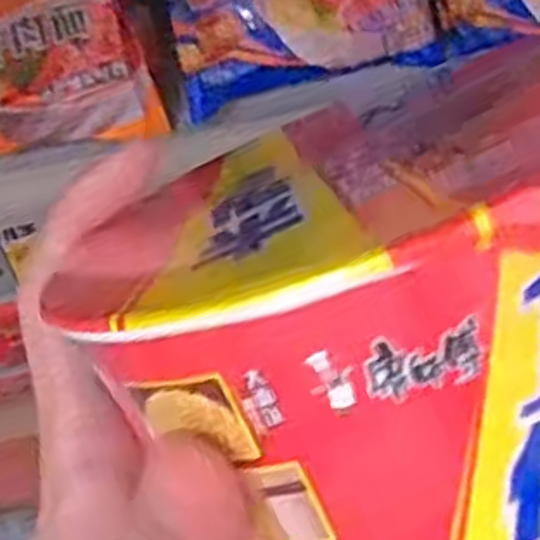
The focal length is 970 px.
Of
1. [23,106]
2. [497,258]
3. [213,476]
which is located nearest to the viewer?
[497,258]

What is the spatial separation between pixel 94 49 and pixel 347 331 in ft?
1.35

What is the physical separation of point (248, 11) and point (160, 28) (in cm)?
5.6

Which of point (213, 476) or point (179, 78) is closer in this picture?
point (213, 476)

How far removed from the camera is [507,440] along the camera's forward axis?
161 millimetres

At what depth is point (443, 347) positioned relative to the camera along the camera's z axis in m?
0.15

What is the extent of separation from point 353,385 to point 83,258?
10.4cm

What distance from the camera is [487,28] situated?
56.0cm

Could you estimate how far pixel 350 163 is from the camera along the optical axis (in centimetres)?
20.9

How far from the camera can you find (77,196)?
24.4 cm

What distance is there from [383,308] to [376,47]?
1.383 feet

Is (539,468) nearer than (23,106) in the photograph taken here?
Yes

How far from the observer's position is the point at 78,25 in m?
0.52

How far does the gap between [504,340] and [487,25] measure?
442mm

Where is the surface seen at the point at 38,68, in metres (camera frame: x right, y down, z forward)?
(-0.127, -0.110, 0.523)

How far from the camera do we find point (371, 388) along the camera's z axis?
157 millimetres

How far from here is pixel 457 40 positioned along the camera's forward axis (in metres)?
0.57

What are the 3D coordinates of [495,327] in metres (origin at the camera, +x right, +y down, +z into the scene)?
(0.035, 0.009, 0.153)

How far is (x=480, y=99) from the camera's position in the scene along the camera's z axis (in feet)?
0.74

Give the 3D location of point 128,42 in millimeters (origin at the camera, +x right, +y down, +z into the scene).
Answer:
(-79, -127, 533)

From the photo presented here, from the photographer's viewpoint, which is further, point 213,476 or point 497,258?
point 213,476

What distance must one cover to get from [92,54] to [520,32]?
0.25m

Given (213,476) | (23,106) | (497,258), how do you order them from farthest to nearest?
(23,106) → (213,476) → (497,258)
